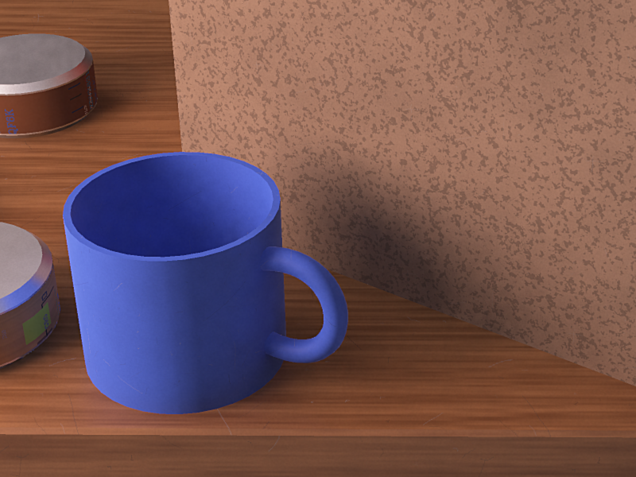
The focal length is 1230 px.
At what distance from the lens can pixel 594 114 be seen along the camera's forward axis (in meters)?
0.48

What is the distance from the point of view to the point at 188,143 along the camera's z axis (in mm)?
628

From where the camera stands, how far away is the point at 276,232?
50.8 centimetres

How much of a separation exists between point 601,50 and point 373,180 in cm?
13.6

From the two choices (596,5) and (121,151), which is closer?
(596,5)

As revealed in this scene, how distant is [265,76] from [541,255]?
6.06 inches

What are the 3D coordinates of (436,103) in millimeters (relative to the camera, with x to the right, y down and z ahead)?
(50, -57, 522)

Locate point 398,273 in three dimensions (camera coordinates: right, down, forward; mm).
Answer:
(38, 17, 580)

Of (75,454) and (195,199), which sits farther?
(195,199)

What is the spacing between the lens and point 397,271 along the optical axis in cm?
58.0

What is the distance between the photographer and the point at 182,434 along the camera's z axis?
508 millimetres

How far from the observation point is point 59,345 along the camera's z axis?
0.56 metres

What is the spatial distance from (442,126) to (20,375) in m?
0.21

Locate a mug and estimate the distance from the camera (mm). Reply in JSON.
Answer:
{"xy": [193, 302], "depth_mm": 488}

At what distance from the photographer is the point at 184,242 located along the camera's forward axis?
1.883 feet

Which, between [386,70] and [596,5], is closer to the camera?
[596,5]

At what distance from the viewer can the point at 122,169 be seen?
0.54 m

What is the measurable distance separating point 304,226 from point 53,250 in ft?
0.43
